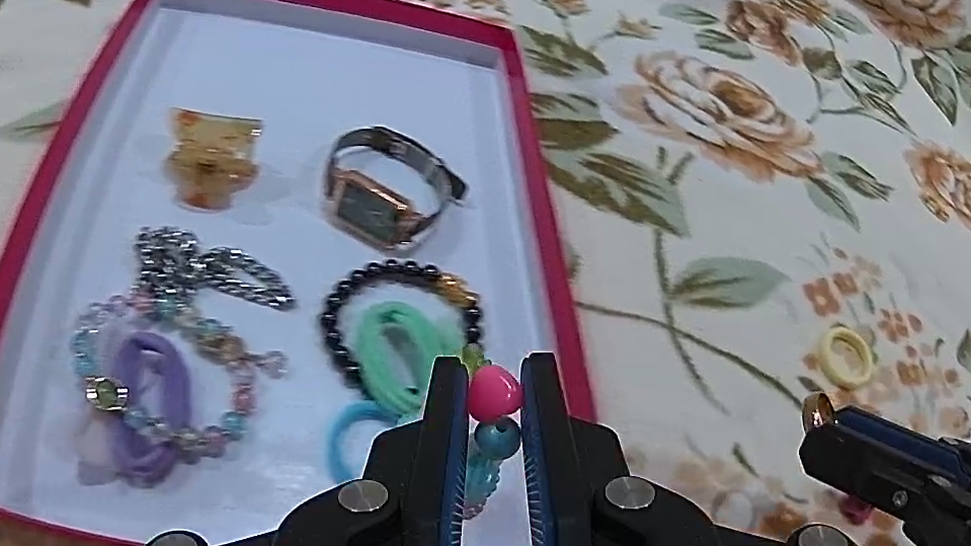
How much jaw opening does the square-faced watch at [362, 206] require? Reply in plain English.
Something like 5.9 centimetres.
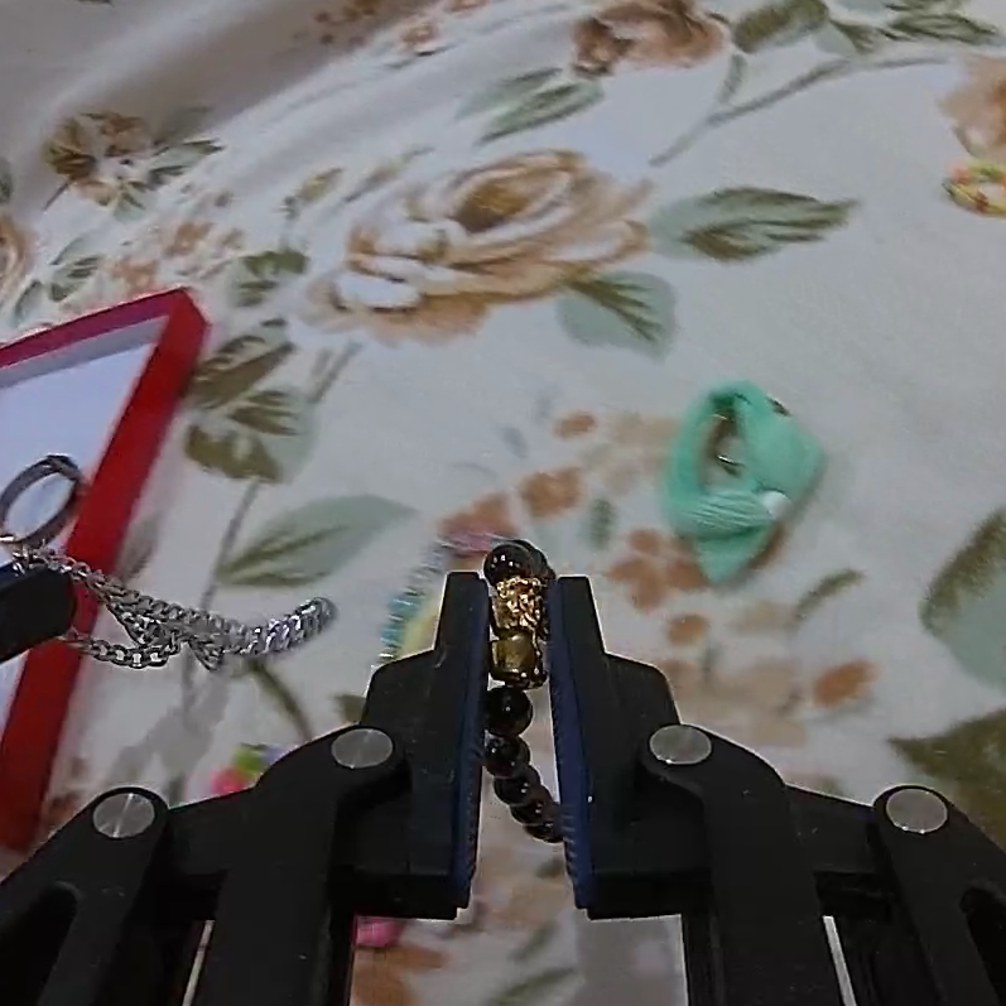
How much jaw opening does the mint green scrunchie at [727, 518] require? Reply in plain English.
Something like 4.2 centimetres.
